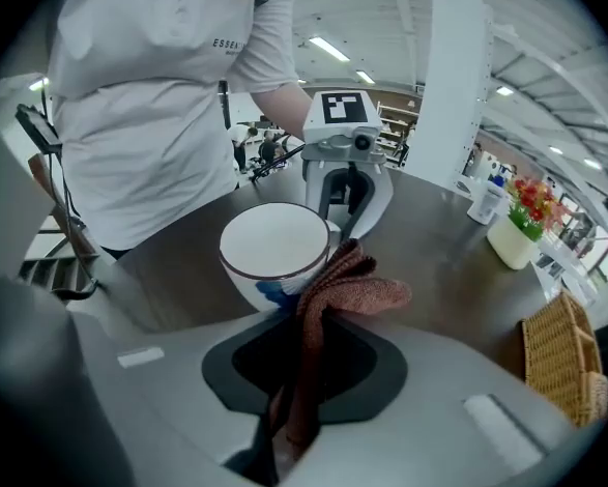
Q: What's the distance from my viewpoint to the point at column 402, row 112 (millimetres)? A rough figure will do.
A: 3054 mm
Q: Compare the point at column 377, row 92 with the point at column 394, row 240: which one is closer to the camera?
A: the point at column 394, row 240
Q: What distance separates the point at column 169, row 239 from the camera (millimetres)? A rough figure will do.
A: 226 mm
Q: Of the point at column 276, row 286 and the point at column 433, row 254, which is a longer way from the camera?
A: the point at column 433, row 254
Q: Find the depth of the point at column 331, row 137. Report lengths in millimetres. A rough figure will do.
A: 157 mm
Q: Between the point at column 377, row 92 and the point at column 402, row 112, what's the distance (millimetres)? A rough figure will do.
A: 963 mm
Q: What is the distance between the point at column 433, row 254 and the point at column 169, row 239, measured point to point (millimetres)? A rough figure will do.
A: 454 mm
